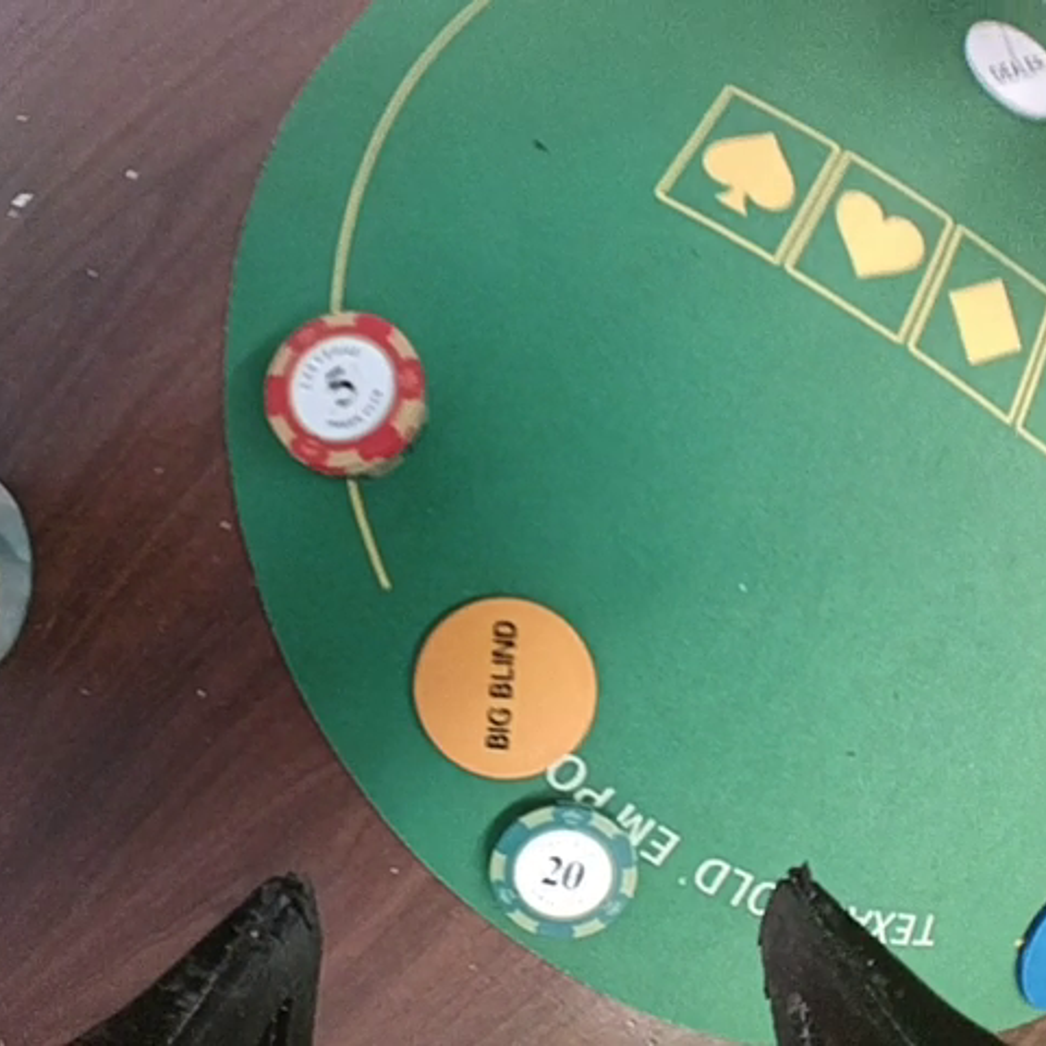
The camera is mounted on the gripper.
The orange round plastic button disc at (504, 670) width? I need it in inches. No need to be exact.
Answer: It measures about 2 inches.
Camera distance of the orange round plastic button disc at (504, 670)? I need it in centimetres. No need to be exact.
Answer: Close to 19 centimetres.
